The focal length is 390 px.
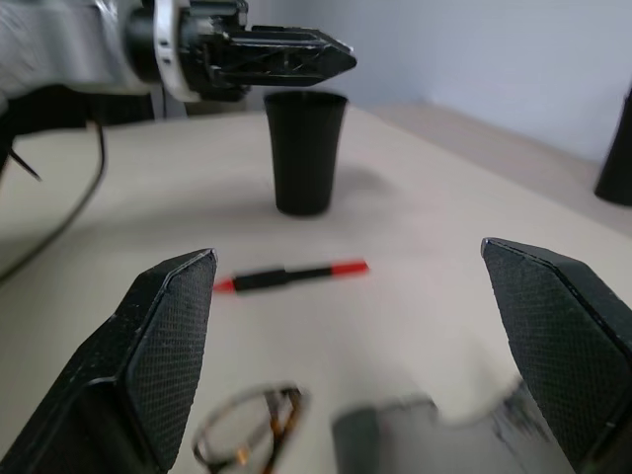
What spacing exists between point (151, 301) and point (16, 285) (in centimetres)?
31.7

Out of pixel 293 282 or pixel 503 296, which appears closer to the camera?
pixel 503 296

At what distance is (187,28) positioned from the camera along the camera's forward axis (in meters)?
0.250

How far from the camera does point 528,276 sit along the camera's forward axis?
0.081 metres

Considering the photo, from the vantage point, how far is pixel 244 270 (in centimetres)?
33.3

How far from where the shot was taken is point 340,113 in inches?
14.46

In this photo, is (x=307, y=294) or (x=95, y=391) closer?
(x=95, y=391)

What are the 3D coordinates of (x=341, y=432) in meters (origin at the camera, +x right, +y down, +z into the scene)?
(0.016, 0.102, 0.204)

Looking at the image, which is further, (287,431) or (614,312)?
(287,431)

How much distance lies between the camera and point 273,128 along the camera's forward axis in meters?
0.371

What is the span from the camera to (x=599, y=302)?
0.065 m

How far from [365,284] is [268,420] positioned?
0.139 meters

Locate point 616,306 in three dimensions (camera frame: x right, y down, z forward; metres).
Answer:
(0.051, 0.011, 0.065)

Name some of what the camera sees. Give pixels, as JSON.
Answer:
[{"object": "black cup", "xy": [304, 148]}]

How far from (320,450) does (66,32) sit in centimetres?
29.6

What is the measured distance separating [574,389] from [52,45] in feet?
1.053

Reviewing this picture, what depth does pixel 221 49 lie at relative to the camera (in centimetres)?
24.8

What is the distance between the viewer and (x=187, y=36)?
0.251 metres
